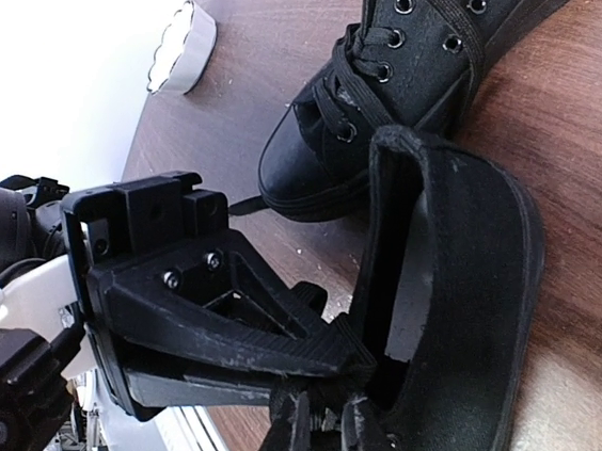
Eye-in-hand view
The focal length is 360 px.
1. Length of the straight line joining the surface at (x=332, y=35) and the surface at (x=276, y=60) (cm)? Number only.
7.0
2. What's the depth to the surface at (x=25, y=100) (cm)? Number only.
54.6
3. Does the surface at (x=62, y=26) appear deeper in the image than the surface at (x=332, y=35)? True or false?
True.
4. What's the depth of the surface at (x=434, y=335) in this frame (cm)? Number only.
10.1
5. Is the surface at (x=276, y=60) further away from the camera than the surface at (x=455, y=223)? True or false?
True.
